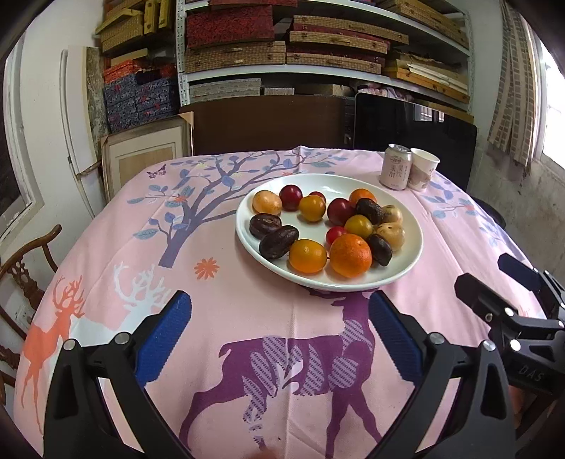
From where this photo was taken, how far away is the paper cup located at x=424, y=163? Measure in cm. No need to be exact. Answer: About 37 cm.
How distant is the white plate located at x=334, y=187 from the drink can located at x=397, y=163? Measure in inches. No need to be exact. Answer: Straight line: 6 in.
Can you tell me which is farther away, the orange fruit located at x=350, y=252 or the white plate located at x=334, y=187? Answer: I'd go with the white plate.
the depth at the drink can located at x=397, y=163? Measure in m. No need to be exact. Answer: Estimated at 0.38 m.
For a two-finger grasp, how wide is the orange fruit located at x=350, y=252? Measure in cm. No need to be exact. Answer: roughly 4 cm
